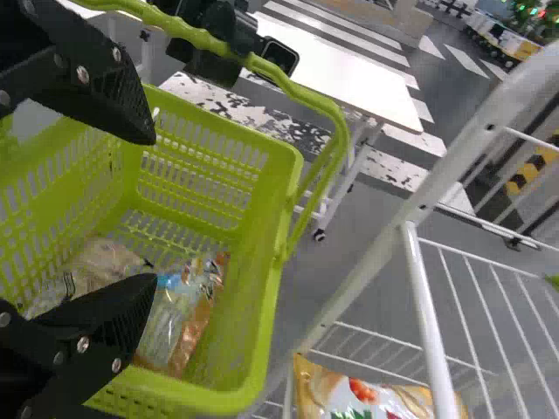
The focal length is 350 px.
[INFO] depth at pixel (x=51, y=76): 3.8 inches
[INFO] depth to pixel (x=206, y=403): 9.4 inches
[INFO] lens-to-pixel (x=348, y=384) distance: 15.8 inches
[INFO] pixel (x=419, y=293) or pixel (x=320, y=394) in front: pixel (x=419, y=293)
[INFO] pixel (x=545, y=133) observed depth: 101.0 inches
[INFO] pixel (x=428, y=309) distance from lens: 8.8 inches
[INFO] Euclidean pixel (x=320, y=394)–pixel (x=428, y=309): 8.9 inches
